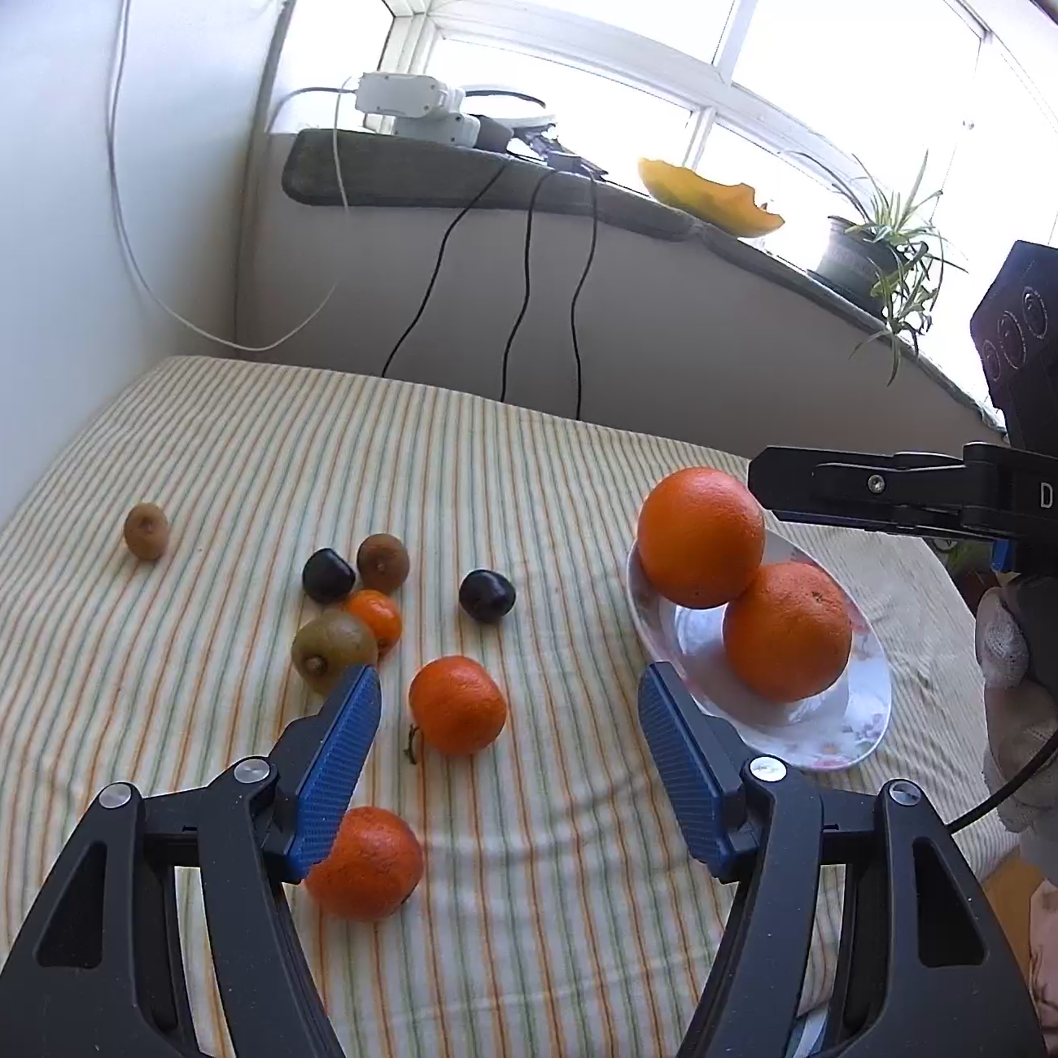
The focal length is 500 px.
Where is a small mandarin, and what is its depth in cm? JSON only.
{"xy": [373, 618], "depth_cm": 19.7}
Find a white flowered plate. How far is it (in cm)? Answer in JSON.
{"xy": [856, 732], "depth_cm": 19.5}
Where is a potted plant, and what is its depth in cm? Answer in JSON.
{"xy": [885, 243], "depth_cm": 39.7}
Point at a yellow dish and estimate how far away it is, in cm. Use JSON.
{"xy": [706, 194], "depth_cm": 40.3}
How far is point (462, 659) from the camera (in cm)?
17.6
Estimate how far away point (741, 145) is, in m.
0.876
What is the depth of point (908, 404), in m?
0.557
